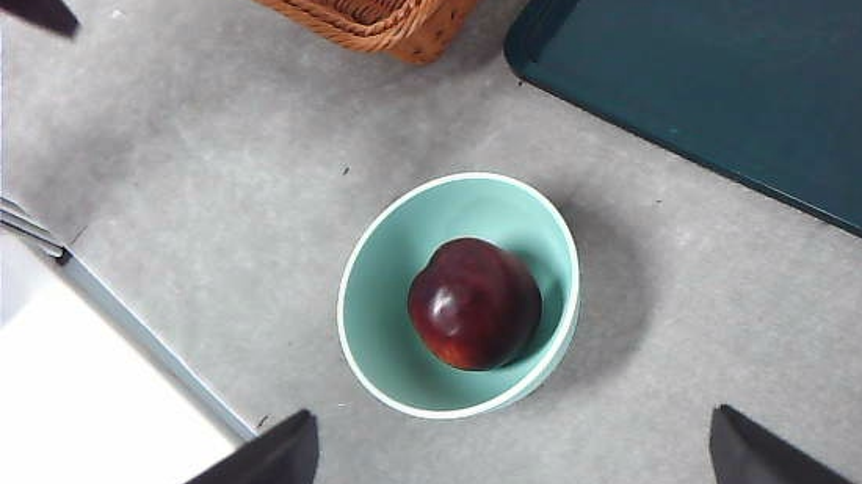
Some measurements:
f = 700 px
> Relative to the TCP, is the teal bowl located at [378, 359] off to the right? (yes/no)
No
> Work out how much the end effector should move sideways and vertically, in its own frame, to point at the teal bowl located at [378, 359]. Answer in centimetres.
Move the gripper 6.3 cm to the left and 8.8 cm down.
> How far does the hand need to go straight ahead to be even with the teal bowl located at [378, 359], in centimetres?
18.2 cm or so.
